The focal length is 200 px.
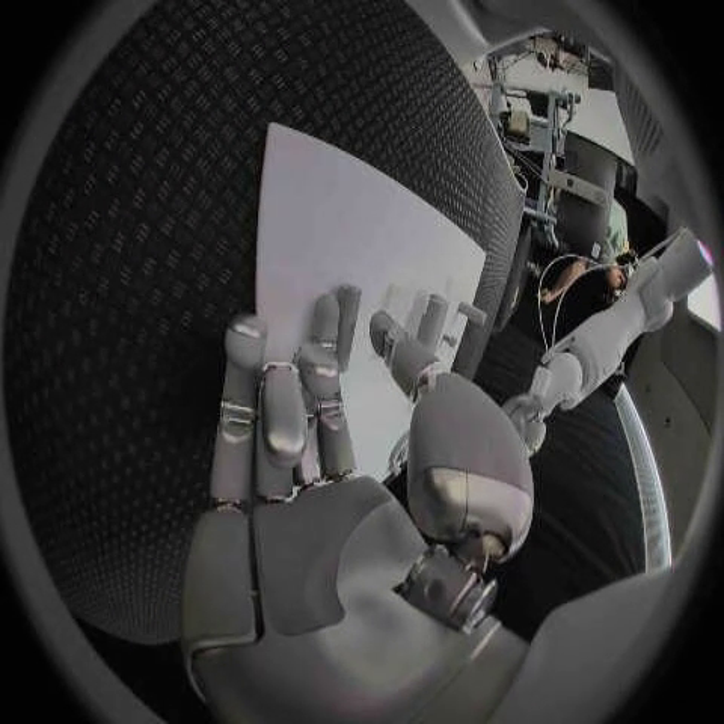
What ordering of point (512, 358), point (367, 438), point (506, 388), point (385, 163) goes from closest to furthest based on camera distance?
point (385, 163), point (367, 438), point (506, 388), point (512, 358)

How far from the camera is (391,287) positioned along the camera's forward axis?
17.0 centimetres

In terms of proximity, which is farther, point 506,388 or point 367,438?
point 506,388

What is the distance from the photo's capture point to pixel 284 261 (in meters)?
0.102

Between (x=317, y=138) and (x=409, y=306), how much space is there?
148 mm

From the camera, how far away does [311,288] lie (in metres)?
0.120

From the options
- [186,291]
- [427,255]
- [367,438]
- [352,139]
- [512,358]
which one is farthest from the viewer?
[512,358]

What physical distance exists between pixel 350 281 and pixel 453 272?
0.569ft

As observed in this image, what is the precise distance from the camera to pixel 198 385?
3.78 inches

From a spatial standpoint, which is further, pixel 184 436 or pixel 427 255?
pixel 427 255

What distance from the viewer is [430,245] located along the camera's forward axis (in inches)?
7.26

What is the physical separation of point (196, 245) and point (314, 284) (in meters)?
0.069

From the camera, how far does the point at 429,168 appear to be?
0.482 ft

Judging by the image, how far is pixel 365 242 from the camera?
0.437 ft

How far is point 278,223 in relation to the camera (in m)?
0.091

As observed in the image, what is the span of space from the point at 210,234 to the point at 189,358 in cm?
5.4

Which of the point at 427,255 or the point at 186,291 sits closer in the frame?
the point at 186,291

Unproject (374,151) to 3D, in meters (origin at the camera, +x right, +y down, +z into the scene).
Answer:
(0.012, -0.113, 0.110)

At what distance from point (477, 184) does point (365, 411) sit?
0.954 ft

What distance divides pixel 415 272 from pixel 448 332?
148 millimetres

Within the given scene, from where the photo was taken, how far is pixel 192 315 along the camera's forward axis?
0.270 ft

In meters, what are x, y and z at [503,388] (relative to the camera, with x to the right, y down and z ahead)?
(1.054, 0.169, 1.243)

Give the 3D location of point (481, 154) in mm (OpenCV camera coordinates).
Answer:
(173, -229, 195)
